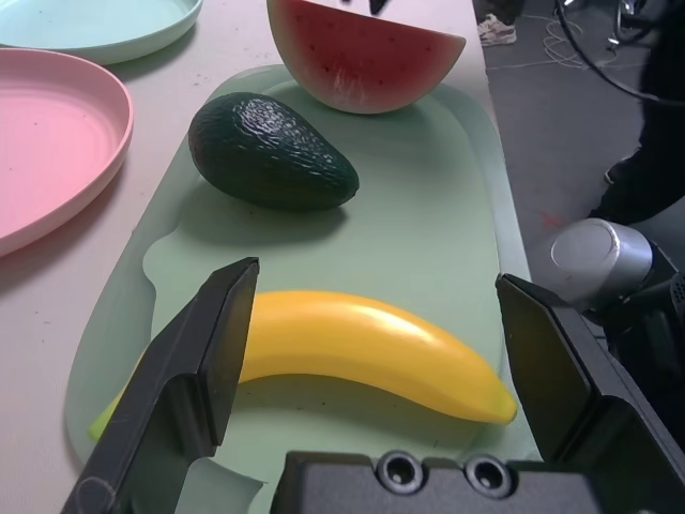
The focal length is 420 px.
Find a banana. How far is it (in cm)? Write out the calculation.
Location: (365, 349)
Endpoints: (378, 389), (392, 307)
Apparent span = sqrt((392 - 378)^2 + (389 - 307)^2) = 83 px
Real span: about 3.3 cm
Distance = focal length * real span / apparent span = 420 * 3.3 / 83 = 16.7 cm
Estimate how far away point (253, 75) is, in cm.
34.8
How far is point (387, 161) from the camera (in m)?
0.29
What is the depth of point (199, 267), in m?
0.23
